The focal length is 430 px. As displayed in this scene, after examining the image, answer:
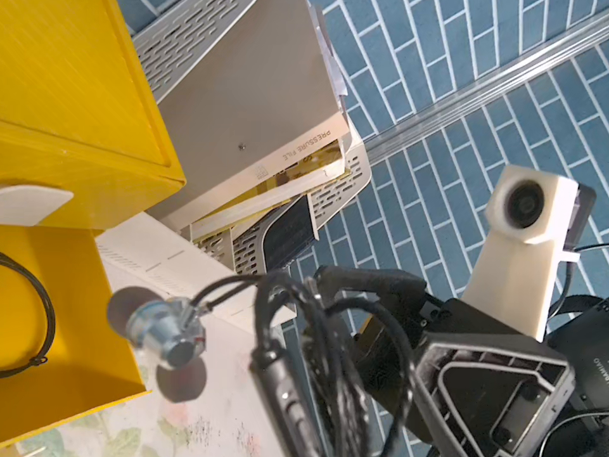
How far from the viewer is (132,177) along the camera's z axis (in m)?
0.268

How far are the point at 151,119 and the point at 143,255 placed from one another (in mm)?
269

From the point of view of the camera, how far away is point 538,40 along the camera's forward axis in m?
0.794

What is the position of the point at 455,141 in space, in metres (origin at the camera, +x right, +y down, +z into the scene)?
(0.299, -0.153, 0.841)

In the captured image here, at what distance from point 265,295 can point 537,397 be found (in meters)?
0.135

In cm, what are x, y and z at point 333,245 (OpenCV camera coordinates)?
(6.4, 3.9, 89.4)

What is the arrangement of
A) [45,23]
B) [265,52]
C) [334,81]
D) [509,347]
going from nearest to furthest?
[509,347]
[45,23]
[334,81]
[265,52]

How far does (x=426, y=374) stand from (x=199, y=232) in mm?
485

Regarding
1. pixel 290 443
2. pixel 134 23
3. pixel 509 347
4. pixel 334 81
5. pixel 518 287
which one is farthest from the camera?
pixel 134 23

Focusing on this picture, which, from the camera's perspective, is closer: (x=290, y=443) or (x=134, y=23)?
(x=290, y=443)

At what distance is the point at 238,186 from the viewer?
0.492 metres

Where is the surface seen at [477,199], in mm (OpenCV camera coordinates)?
(326, -48, 784)

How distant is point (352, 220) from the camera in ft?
2.931

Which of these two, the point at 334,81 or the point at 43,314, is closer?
the point at 43,314

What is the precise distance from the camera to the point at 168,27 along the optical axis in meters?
0.584

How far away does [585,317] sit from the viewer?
0.237 meters

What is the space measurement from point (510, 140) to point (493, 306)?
68.5 centimetres

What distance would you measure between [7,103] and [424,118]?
0.776 metres

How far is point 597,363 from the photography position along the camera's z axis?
21.4 cm

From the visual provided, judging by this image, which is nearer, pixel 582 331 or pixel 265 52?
pixel 582 331

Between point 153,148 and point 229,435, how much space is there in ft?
1.354

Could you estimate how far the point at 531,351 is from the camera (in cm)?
15.8

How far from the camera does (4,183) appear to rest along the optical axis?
0.224m
